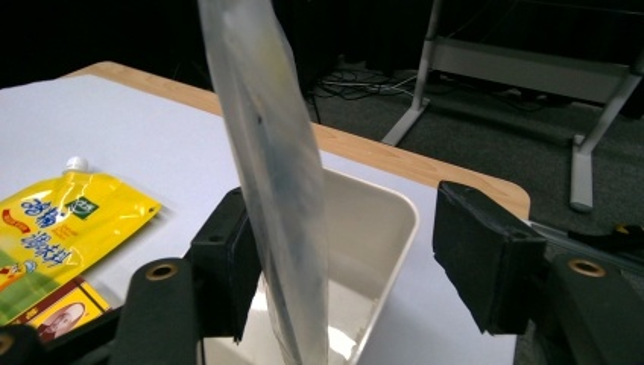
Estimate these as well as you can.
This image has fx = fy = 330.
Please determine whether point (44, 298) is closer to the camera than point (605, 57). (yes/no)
yes
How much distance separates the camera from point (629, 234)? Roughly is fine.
roughly 1.1 metres
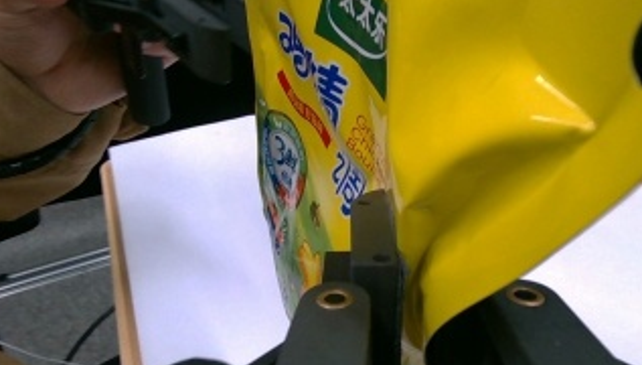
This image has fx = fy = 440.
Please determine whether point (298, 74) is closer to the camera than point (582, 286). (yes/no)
yes
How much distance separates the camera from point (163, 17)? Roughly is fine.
roughly 0.2 metres
